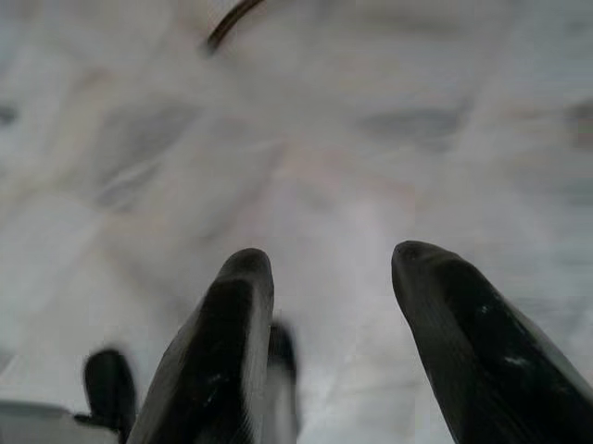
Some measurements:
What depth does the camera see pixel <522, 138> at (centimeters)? approx. 79.3 centimeters
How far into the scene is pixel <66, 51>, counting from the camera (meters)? approx. 0.829 meters
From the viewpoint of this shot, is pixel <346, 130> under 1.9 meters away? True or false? true
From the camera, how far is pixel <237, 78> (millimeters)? approx. 798 millimeters
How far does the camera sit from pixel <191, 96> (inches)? approx. 31.3 inches
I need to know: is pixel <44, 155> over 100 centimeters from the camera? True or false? false
